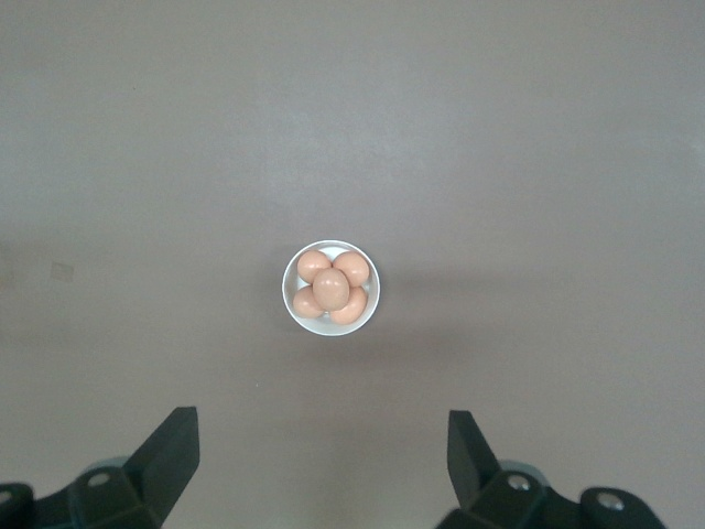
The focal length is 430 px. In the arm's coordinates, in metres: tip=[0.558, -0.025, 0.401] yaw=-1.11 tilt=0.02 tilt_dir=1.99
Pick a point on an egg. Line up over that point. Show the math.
Egg: pixel (332, 289)
Spot straight below the gripper: (349, 282)
Offset right in the image ~ -0.020 m
Offset up in the image ~ -0.007 m
Image right, in the arm's axes = (cos(yaw), sin(yaw)) = (cos(-1.11), sin(-1.11)) = (0.445, -0.896)
Image up, in the arm's axes = (-sin(yaw), cos(yaw)) = (0.896, 0.445)
Move = offset right * image right + offset up * image up = -0.020 * (0.445, -0.896) + (-0.007) * (0.896, 0.445) = (-0.015, 0.015) m
Goal = tip + move = (0.558, -0.025) + (-0.015, 0.015) = (0.543, -0.010) m
Distance to move = sqrt((-0.015)**2 + 0.015**2) = 0.021 m
Lined up to begin with (within 0.02 m)? 0.021 >= 0.02, so no
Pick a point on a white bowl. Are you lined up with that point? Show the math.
White bowl: pixel (322, 325)
Spot straight below the gripper: (349, 282)
Offset right in the image ~ -0.035 m
Offset up in the image ~ -0.056 m
Image right, in the arm's axes = (cos(yaw), sin(yaw)) = (cos(-1.11), sin(-1.11)) = (0.445, -0.896)
Image up, in the arm's axes = (-sin(yaw), cos(yaw)) = (0.896, 0.445)
Move = offset right * image right + offset up * image up = -0.035 * (0.445, -0.896) + (-0.056) * (0.896, 0.445) = (-0.066, 0.006) m
Goal = tip + move = (0.558, -0.025) + (-0.066, 0.006) = (0.492, -0.019) m
Distance to move = sqrt((-0.066)**2 + 0.006**2) = 0.066 m
Lined up (within 0.02 m)? 0.066 >= 0.02, so no
